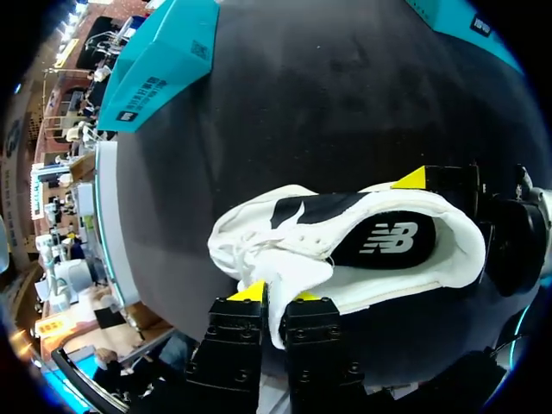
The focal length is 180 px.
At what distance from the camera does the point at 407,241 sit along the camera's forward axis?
13.8 cm

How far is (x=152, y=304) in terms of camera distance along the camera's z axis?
509 millimetres

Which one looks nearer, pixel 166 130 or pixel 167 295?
pixel 166 130

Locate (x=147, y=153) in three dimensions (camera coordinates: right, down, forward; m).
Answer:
(-0.328, -0.150, 0.372)

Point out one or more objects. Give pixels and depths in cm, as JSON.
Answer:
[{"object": "dark insole", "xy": [389, 241], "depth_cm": 14.5}]

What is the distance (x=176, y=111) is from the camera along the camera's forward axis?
30.7 cm

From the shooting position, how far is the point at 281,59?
0.201 m

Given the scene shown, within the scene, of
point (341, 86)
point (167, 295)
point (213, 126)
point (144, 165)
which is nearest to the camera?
point (341, 86)

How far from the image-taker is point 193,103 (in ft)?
0.925

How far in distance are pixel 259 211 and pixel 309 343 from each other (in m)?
0.139

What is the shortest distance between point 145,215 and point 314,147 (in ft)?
1.505

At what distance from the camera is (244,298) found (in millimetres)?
93

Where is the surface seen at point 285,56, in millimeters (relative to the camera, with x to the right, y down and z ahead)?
(17, -229, 198)

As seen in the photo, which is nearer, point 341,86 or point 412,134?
point 412,134

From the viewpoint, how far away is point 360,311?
0.667ft

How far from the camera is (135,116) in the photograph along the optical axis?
320 mm

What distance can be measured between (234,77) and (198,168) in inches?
6.70

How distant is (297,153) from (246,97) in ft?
0.408
